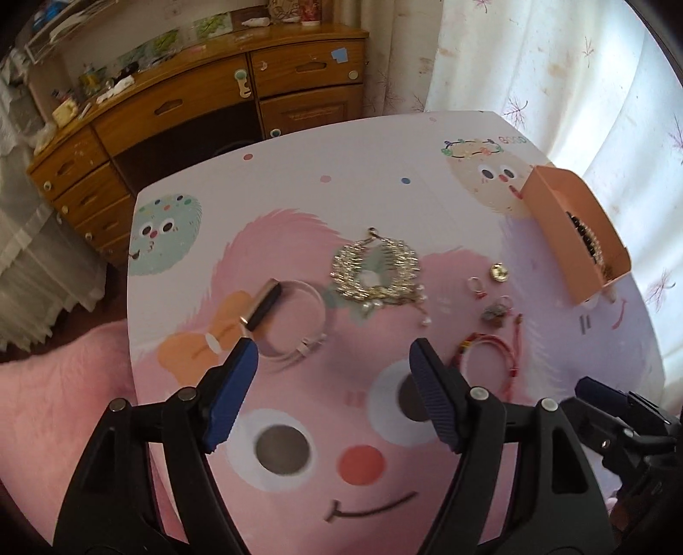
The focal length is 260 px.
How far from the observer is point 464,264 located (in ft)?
0.755

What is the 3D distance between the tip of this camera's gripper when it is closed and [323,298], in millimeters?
85

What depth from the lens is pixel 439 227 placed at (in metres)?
0.251

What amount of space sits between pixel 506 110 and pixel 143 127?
970 millimetres

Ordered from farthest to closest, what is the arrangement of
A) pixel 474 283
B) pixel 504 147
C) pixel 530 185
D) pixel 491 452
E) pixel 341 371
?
pixel 504 147 > pixel 530 185 > pixel 474 283 > pixel 341 371 > pixel 491 452

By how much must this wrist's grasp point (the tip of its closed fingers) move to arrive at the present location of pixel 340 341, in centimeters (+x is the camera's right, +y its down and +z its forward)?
(0.5, 2.3, 6.6)

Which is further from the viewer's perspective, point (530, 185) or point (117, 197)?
point (117, 197)

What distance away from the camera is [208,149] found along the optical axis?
0.726 meters

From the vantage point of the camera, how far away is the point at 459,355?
0.187 meters

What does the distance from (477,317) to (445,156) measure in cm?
22.7

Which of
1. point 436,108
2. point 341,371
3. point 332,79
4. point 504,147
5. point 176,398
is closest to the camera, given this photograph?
point 176,398

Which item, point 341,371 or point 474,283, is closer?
point 341,371

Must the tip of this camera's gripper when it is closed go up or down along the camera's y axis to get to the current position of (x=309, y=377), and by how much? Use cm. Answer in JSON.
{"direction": "down", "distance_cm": 4.8}

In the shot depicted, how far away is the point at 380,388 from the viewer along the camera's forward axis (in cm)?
17.8

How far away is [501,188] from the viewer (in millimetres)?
287

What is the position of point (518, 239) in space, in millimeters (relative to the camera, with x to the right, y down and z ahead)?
(213, -32, 246)

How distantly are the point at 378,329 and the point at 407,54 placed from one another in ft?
2.157

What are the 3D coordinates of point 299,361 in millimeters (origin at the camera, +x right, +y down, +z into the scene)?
(-27, 72, 188)

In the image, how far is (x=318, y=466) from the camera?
0.148m

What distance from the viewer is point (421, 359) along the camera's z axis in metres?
0.099

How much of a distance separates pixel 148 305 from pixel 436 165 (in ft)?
1.215

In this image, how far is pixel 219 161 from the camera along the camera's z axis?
310 mm

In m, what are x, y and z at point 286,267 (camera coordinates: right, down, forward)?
(-0.043, 0.000, 0.229)

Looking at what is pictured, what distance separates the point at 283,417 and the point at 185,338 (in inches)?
4.24

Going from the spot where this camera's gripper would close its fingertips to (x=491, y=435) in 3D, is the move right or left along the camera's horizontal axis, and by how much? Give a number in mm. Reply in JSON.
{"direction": "right", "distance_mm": 44}

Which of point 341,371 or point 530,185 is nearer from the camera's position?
point 341,371
